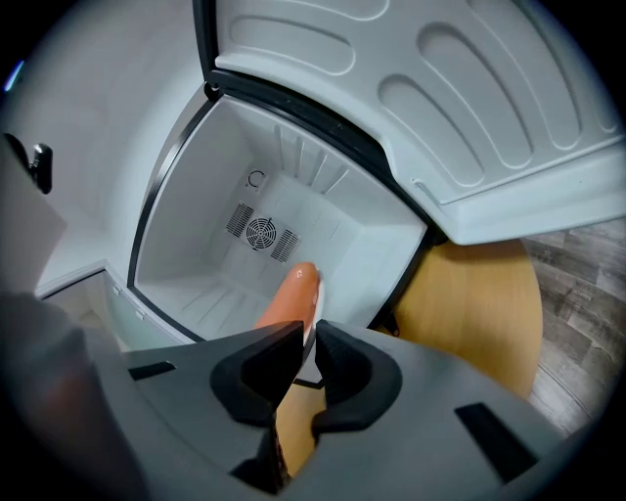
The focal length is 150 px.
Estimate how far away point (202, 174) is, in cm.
22.5
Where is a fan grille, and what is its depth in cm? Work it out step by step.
Pixel: (261, 230)
Opposite edges: (261, 218), (261, 249)
Apparent size = 249 - 218 = 31 px
Real size: about 8.4 cm
Depth = focal length * real size / apparent size = 150 * 8.4 / 31 = 40.6 cm
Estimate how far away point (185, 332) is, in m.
0.20
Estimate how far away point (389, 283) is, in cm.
23.8
